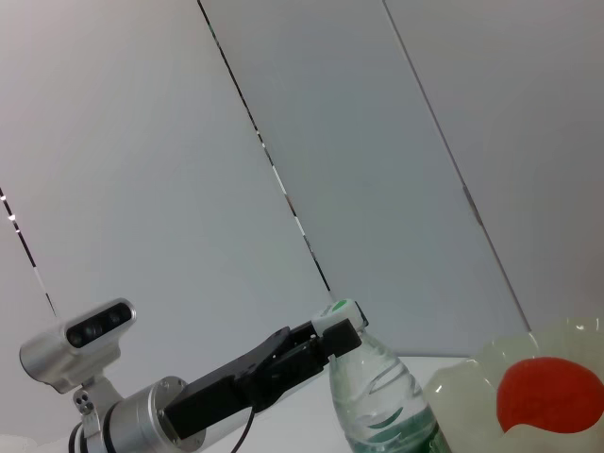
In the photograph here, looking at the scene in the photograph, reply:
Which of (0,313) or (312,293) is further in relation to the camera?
(312,293)

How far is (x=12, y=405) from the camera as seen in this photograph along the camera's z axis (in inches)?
29.75

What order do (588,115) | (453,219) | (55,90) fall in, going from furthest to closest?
(55,90)
(453,219)
(588,115)

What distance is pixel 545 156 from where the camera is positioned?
534 millimetres

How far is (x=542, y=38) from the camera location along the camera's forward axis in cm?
49.5

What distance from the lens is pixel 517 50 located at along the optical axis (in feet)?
1.700

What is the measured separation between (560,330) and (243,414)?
0.521m

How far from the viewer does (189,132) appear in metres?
0.925

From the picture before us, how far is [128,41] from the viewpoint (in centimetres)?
90.4

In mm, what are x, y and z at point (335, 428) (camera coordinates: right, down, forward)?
(33, 248, 710)

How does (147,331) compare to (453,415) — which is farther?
(147,331)

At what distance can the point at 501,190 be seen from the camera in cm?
59.2

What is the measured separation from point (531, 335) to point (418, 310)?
0.238 metres

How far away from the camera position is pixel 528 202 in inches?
22.39

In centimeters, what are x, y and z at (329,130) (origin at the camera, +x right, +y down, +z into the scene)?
(3.0, -13.8, 80.7)

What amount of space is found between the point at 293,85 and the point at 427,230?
30.2 cm

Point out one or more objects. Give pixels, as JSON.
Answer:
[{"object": "bottle", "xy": [378, 401]}]

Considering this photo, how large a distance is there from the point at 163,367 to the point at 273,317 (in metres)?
0.190
